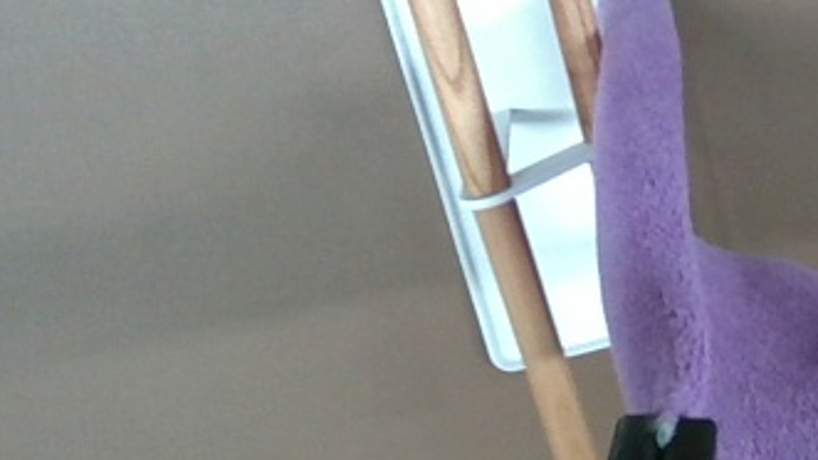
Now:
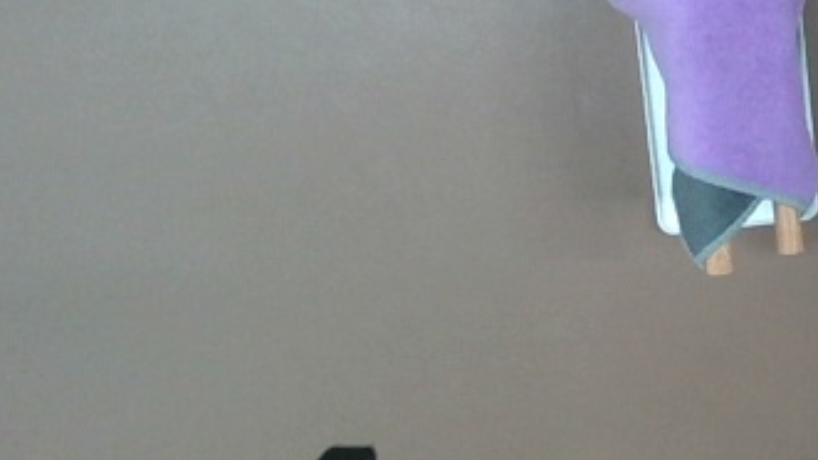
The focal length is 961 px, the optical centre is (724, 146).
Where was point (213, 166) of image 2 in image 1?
out of view
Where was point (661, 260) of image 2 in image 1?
[504, 399]
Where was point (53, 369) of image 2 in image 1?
out of view
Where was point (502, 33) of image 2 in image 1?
[216, 132]
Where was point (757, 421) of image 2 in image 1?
out of view
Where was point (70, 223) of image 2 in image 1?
out of view
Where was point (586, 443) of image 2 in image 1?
out of view
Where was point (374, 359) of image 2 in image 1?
out of view
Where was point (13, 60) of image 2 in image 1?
out of view
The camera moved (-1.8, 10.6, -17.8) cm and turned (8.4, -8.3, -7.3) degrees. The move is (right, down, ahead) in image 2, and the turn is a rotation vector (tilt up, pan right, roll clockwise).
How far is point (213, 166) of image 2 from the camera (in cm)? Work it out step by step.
In image 1: out of view, so can't triangulate
Depth ≈ 63.0 cm
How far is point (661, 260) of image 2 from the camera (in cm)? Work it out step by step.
In image 1: (504, 399)
Lens distortion: small
Corrected for the turn = (504, 399) rotated by (-8.4, 8.3, 7.3) degrees = (600, 525)
Disparity in y = 525 - 260 = 265 px
Pixels from centre = 525 - 146 = 379 px
Depth = (focal length * move down - pixels from centre * move ahead) / disparity = (961 * 10.6 - 379 * (-17.8)) / 265 = (10186.6 - (-6746.2)) / 265 = 16932.8 / 265 = 63.9 cm
